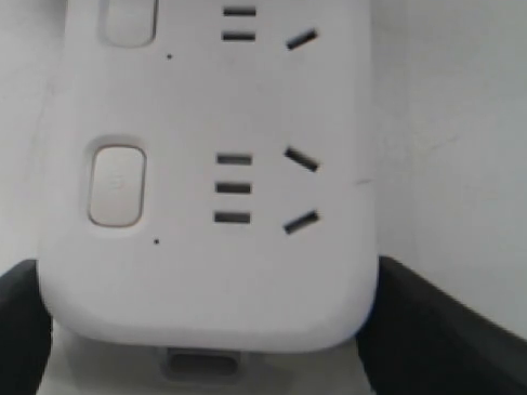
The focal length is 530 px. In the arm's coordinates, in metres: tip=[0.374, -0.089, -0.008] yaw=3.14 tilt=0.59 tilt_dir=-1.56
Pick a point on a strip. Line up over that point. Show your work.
Strip: at (203, 265)
Going straight down, the gripper lands at: (208, 318)
Error right in the picture ≈ -0.001 m
Error up in the picture ≈ 0.010 m
Picture right, in the arm's axes = (cos(yaw), sin(yaw)) = (cos(3.14), sin(3.14)) = (-1.000, 0.002)
Picture up, in the arm's axes = (-sin(yaw), cos(yaw)) = (-0.002, -1.000)
Move = error right * picture right + error up * picture up = -0.001 * (-1.000, 0.002) + 0.010 * (-0.002, -1.000) = (0.001, -0.010) m
New position = tip + move = (0.374, -0.089) + (0.001, -0.010) = (0.375, -0.099) m
Distance to move = sqrt(0.001^2 + (-0.010)^2) = 0.010 m
Lined up before moving (within 0.02 m)? 0.010 < 0.02, so yes
